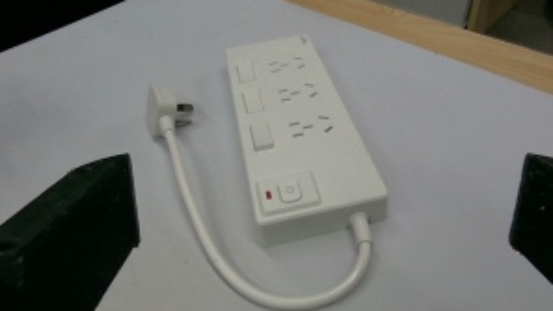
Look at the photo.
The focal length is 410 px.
> Is the white power strip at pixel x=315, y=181 narrow enough for gripper fingers that max out at 2 inches? Reply YES or NO.
NO
> If the robot picked up the white power strip, would it need to carry it left or right to reach the white plug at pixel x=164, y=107?
left
> Does the white plug need to move down or up in the image so that it reaches the white power strip?
down
